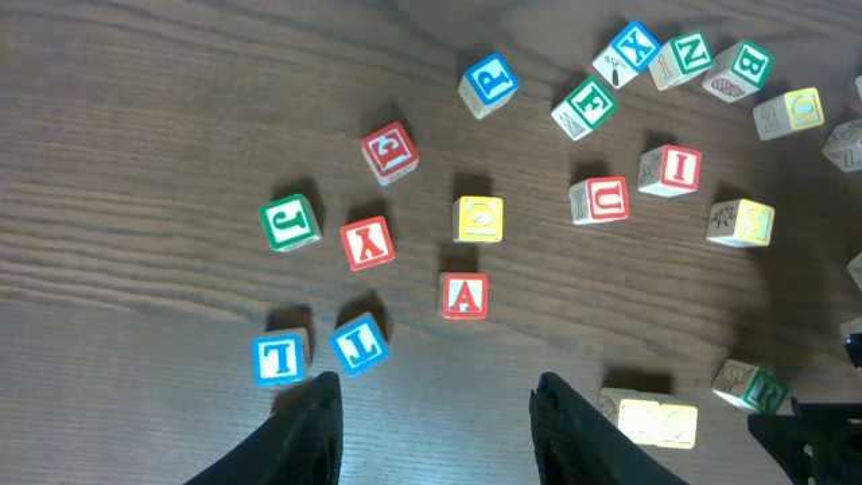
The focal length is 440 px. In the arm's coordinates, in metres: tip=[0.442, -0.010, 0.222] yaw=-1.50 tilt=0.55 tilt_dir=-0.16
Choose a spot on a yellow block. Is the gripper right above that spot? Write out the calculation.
Yellow block: at (480, 209)
Spot straight below the gripper: (388, 313)
Error right in the picture: about 0.060 m
Error up in the picture: about 0.073 m
Picture right, in the arm's axes = (cos(yaw), sin(yaw)) = (cos(-1.50), sin(-1.50)) = (0.071, -0.997)
Picture up, in the arm's axes = (-sin(yaw), cos(yaw)) = (0.997, 0.071)
Move = error right * picture right + error up * picture up = 0.060 * (0.071, -0.997) + 0.073 * (0.997, 0.071) = (0.077, -0.055) m
Goal = tip + move = (0.442, -0.010) + (0.077, -0.055) = (0.519, -0.065) m
Length of the move = sqrt(0.077^2 + (-0.055)^2) = 0.095 m
Lined up (within 0.02 m)? 0.095 >= 0.02, so no
